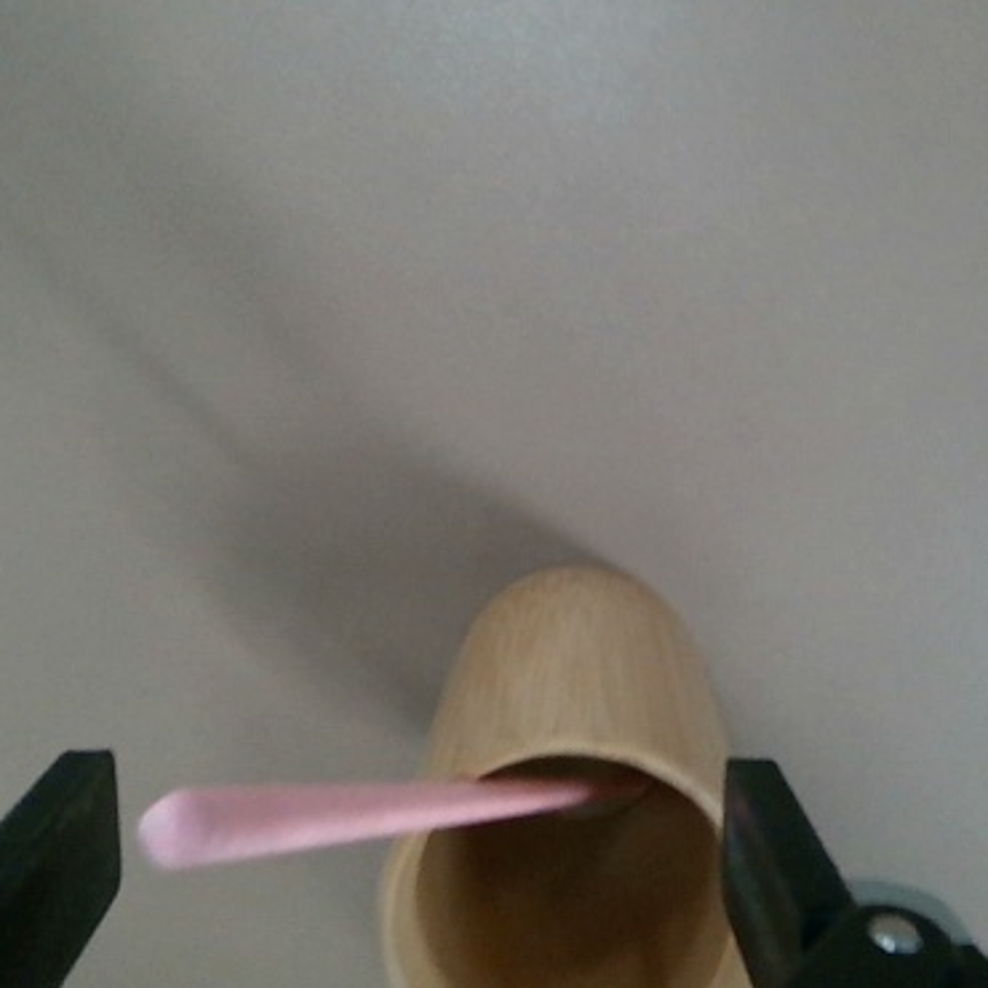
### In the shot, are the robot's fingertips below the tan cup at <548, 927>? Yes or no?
no

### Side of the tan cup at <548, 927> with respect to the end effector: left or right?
right

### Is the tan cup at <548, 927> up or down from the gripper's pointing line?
down

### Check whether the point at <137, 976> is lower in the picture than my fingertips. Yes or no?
yes

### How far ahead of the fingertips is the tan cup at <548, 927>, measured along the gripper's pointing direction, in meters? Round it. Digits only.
0.09

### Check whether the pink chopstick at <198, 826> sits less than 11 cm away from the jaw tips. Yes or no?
yes

